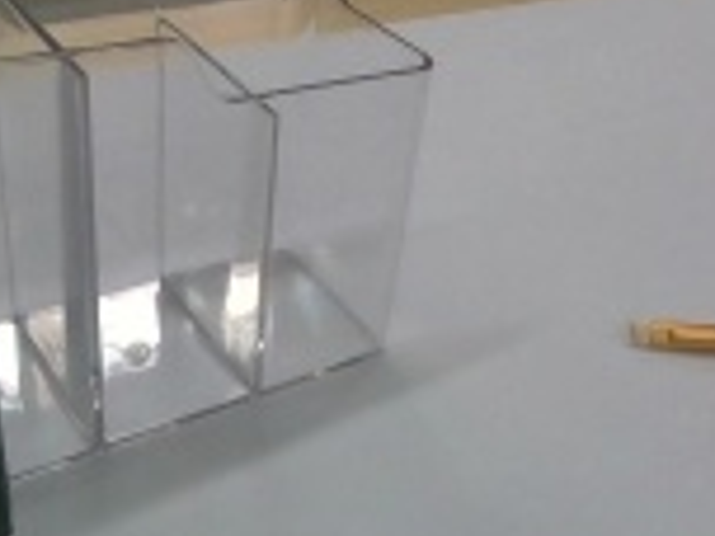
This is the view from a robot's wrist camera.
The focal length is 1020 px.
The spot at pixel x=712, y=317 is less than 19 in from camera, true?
yes
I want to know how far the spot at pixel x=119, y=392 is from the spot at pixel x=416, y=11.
about 14.8 in
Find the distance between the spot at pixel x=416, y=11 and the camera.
about 22.0 in
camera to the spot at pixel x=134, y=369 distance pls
about 9.2 in
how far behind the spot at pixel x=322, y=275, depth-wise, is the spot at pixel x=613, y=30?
about 10.4 in
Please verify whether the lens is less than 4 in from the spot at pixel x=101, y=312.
no
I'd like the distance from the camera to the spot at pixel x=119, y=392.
about 9.2 in
